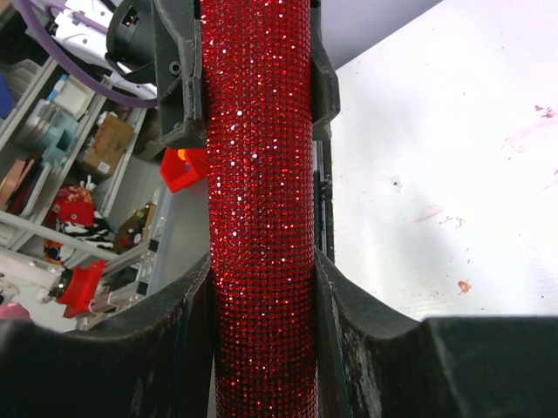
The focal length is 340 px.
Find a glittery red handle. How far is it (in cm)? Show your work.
Position in the image: (256, 39)
Edges: (210, 209), (312, 208)
Size in pixels = √((312 - 210)² + (209 - 208)²) = 102 px
Real size ≈ 3.4 cm
Distance = focal length · real size / size in pixels = 340 · 3.4 / 102 = 11.3 cm
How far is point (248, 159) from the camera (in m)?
0.105
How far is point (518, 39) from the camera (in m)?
0.434
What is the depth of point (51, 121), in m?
1.969
